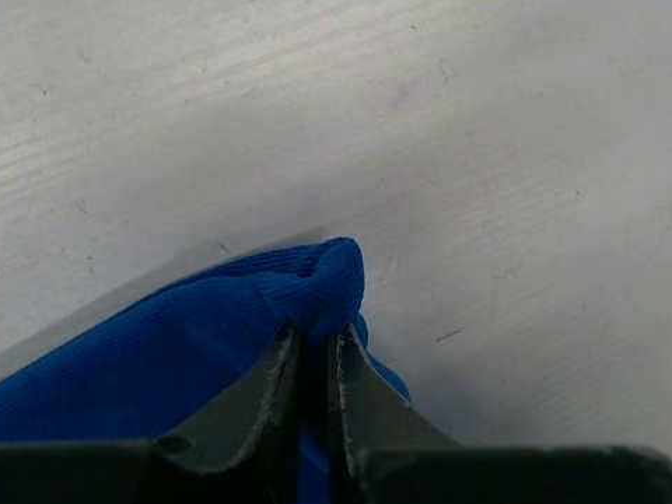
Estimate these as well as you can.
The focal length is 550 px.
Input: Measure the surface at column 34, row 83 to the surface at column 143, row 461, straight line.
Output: 15.0 centimeters
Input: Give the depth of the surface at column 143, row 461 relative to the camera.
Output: 3.4 centimeters
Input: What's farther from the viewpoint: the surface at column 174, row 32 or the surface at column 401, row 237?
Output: the surface at column 401, row 237
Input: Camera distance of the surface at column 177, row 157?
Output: 16.2 centimeters
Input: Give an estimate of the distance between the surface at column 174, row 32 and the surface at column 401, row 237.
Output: 9.2 centimeters
